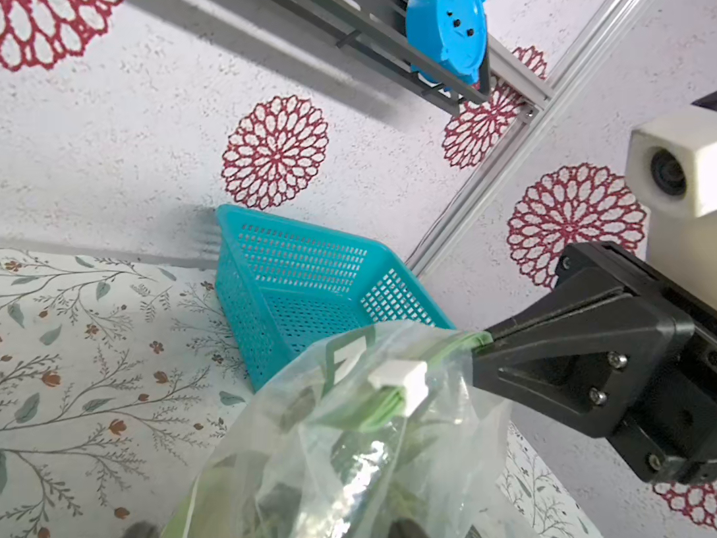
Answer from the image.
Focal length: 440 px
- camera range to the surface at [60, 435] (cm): 32.8
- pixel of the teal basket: [297, 284]
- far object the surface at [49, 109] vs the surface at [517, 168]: surface at [517, 168]
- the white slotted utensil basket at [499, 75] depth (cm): not found
